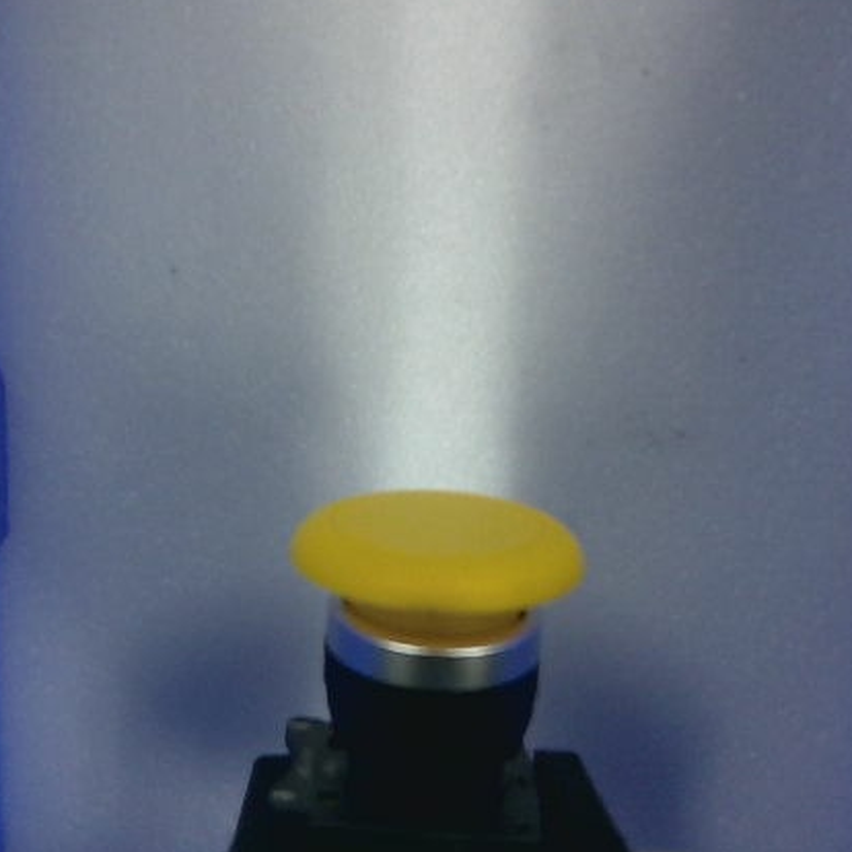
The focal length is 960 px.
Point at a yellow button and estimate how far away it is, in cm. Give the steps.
Position in the image: (402, 550)
Endpoints: (293, 542), (582, 562)
Apparent span = √((582 − 293)² + (562 − 542)²) = 290 px
Physical span ≈ 4.5 cm
Depth = focal length × physical span / apparent span = 960 × 4.5 / 290 = 14.9 cm
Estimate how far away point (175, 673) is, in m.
0.195
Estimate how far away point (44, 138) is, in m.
0.175
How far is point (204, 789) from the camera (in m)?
0.199
